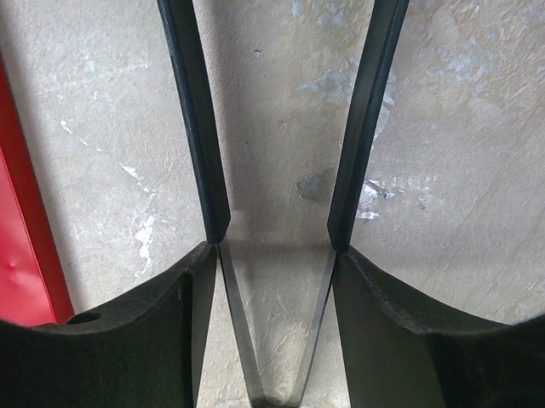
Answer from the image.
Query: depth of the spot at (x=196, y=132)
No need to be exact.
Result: 11cm.
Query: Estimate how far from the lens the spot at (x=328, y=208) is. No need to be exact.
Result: 14cm.
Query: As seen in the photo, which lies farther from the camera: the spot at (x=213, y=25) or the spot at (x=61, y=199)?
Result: The spot at (x=61, y=199).
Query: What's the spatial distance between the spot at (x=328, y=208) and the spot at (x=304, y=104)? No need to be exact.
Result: 4cm.
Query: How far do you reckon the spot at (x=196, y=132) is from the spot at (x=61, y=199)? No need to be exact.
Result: 7cm.
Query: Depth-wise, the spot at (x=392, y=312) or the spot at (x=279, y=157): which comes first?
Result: The spot at (x=392, y=312).
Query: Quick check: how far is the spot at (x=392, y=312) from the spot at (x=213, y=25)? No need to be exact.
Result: 10cm.
